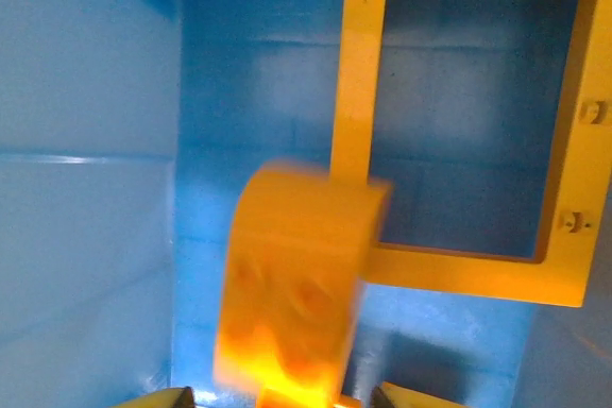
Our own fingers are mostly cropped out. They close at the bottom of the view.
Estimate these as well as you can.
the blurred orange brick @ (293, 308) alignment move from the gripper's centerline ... 0.00 metres to the right, then 0.02 metres up
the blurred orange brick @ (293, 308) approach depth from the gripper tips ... 0.01 metres
